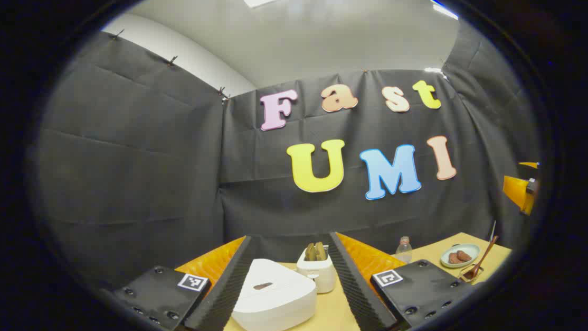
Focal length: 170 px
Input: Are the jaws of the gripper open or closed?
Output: The jaws of the gripper are open.
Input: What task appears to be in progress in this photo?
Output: A gripper appears to be approaching items on a table in order to handle them.
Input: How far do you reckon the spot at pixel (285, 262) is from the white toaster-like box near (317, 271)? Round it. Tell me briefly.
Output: About 20 in.
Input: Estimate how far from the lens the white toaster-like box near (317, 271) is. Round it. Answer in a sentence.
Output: The depth is 19 in.
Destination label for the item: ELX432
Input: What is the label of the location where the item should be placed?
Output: ELX432
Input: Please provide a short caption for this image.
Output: Gripper over a table facing colourful letters
